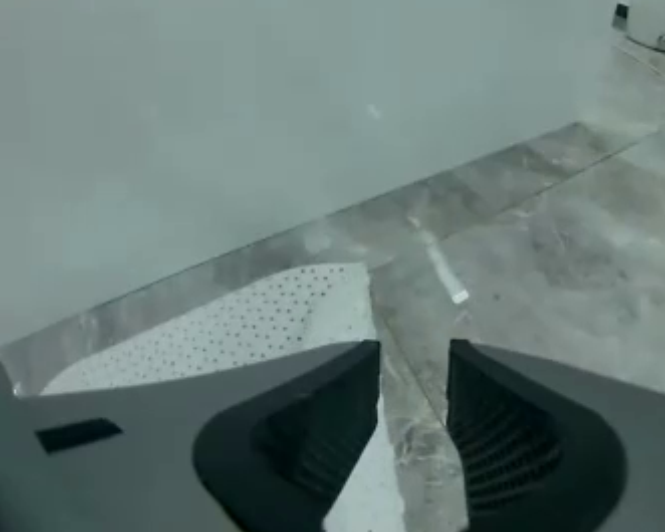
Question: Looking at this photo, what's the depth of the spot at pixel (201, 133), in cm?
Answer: It's about 34.2 cm away.

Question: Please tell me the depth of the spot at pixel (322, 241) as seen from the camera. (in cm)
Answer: Somewhere near 47.9 cm.

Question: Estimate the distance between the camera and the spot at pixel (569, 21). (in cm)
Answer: 30.3 cm from the camera.

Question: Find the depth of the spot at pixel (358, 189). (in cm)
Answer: I'd say 48.7 cm.

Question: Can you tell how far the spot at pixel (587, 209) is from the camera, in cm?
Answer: Estimated at 38.8 cm.

